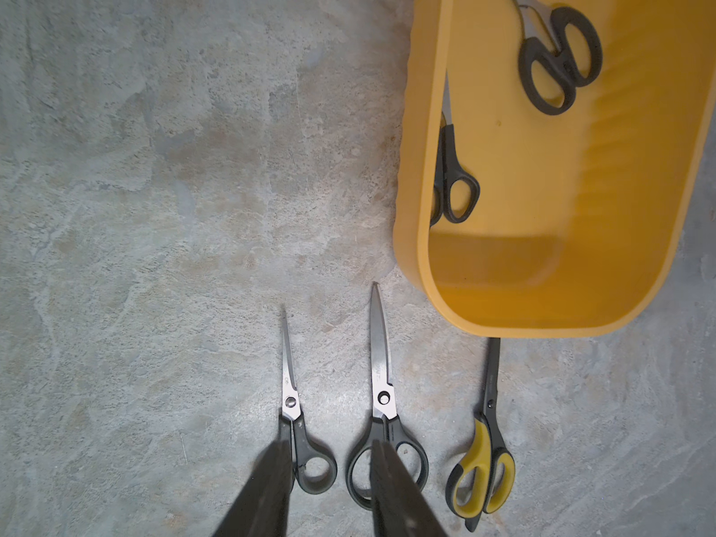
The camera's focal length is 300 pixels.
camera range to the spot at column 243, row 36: 0.171 m
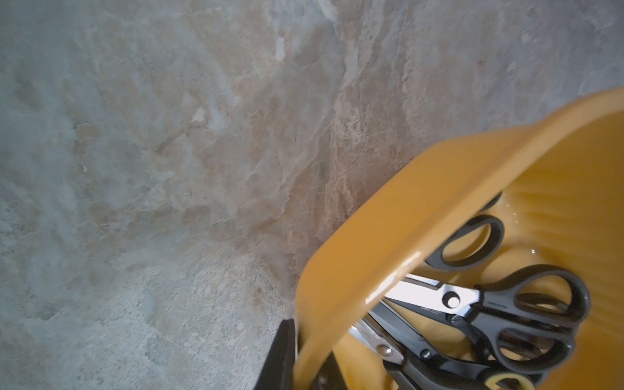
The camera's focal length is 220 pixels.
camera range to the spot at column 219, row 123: 0.113 m
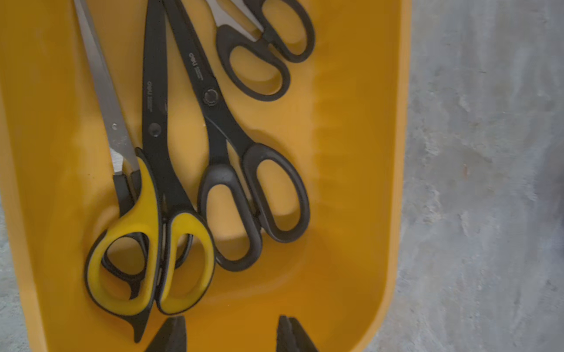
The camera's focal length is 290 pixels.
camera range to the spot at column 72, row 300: 0.126 m
